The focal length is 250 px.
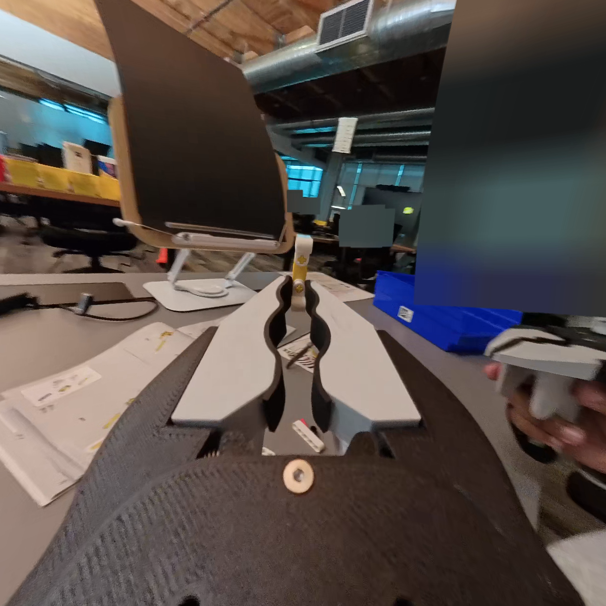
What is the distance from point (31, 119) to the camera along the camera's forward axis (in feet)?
15.26

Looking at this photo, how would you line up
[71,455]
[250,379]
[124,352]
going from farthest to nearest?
[124,352] > [71,455] > [250,379]

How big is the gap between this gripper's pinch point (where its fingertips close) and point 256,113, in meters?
0.60

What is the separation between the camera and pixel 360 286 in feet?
9.18

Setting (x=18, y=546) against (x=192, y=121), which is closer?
(x=18, y=546)

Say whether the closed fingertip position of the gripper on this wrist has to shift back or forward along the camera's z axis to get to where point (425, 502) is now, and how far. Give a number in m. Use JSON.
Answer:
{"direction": "back", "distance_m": 0.106}

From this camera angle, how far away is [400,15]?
7.449 feet

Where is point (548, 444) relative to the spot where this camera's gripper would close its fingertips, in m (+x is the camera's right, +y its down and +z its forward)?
(0.219, 0.141, 0.074)

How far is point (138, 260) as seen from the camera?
298.6 centimetres

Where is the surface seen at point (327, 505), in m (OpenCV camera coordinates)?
(0.004, 0.037, 0.046)

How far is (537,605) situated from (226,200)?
52.8 centimetres

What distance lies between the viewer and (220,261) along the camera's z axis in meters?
3.75

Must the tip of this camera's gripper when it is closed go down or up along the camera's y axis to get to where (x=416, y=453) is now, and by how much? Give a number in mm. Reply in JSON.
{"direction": "down", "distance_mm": 49}

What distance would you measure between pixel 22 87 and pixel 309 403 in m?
7.79

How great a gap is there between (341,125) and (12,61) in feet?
19.99

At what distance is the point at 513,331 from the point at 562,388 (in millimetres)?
50

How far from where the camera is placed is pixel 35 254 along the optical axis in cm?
251.4

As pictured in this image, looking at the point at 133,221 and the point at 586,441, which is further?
the point at 133,221

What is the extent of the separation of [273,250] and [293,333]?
19.8 centimetres

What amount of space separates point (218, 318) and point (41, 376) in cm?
24.2

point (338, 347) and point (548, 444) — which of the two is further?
point (548, 444)

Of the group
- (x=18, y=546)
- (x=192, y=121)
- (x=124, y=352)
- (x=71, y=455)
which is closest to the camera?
(x=18, y=546)

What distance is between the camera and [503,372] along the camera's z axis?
0.21 meters

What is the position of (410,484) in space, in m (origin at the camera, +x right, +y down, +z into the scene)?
(0.021, 0.035, 0.049)

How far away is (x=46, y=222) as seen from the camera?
6.724 feet

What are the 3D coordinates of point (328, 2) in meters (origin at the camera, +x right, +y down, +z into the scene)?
(0.311, -3.679, 3.115)

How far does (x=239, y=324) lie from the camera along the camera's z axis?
0.10 m
